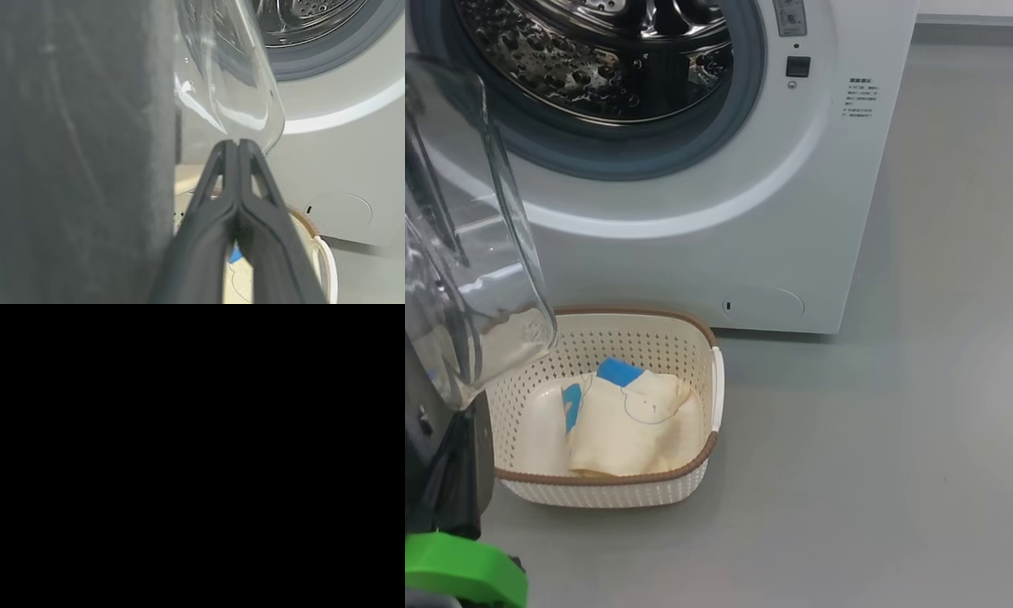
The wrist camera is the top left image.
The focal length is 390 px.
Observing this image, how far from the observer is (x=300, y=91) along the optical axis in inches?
20.32

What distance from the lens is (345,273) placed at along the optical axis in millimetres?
652

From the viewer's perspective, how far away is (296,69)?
49.4 centimetres

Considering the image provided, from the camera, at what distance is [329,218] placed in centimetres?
63.8

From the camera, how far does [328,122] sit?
1.717 feet

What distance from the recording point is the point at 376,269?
665 millimetres

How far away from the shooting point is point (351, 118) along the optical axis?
50.9 centimetres

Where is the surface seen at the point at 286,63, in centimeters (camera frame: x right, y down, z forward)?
(10.9, -11.3, 49.3)

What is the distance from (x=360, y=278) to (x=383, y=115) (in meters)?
0.297

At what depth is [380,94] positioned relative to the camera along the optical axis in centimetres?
48.8

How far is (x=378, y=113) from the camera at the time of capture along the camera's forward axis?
0.494 metres

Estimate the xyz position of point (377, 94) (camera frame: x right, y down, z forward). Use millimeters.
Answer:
(227, -73, 490)

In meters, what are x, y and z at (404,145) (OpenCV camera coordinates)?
(0.275, -0.008, 0.520)
